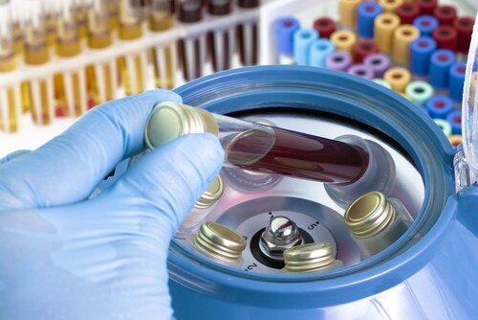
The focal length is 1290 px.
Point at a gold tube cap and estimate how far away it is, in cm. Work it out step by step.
Position in the image: (176, 123)
Edge pixels: (144, 129), (213, 118)
Size in pixels = √((213 − 144)² + (129 − 118)²) = 70 px
True size ≈ 2.7 cm
Distance = focal length × true size / size in pixels = 1290 × 2.7 / 70 = 49.8 cm
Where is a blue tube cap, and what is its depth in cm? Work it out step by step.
Position in the image: (286, 34)
Edge pixels: (283, 54), (288, 16)
Size in pixels = √((288 − 283)² + (54 − 16)²) = 38 px
True size ≈ 2.2 cm
Distance = focal length × true size / size in pixels = 1290 × 2.2 / 38 = 74.7 cm
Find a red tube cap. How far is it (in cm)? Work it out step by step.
Position in the image: (464, 33)
Edge pixels: (464, 16), (464, 53)
Size in pixels = 53 − 16 = 37 px
True size ≈ 2.1 cm
Distance = focal length × true size / size in pixels = 1290 × 2.1 / 37 = 73.2 cm
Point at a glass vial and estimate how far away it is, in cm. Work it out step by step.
Position in the image: (260, 145)
Edge pixels: (149, 118), (365, 168)
Size in pixels = √((365 − 149)² + (168 − 118)²) = 222 px
True size ≈ 9.3 cm
Distance = focal length × true size / size in pixels = 1290 × 9.3 / 222 = 54.0 cm
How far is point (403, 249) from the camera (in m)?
0.49
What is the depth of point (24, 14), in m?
0.78
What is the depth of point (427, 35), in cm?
75.4
